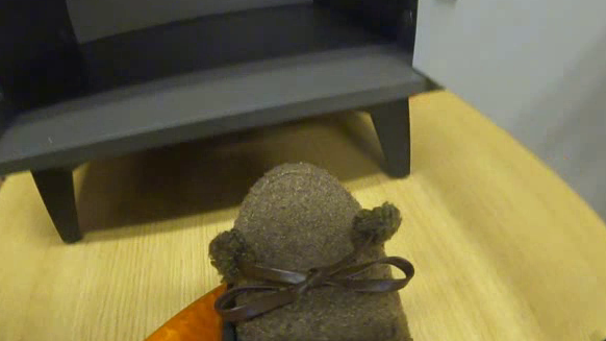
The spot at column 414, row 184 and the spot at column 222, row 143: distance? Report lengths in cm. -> 19.2 centimeters.
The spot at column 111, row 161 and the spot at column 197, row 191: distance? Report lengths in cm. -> 11.0 centimeters.
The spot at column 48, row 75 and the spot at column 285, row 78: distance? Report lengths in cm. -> 24.4 centimeters.
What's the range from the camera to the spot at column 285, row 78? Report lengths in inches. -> 8.5 inches.
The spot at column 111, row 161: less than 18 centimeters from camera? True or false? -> False.
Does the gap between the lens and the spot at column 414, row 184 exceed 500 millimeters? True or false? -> False.
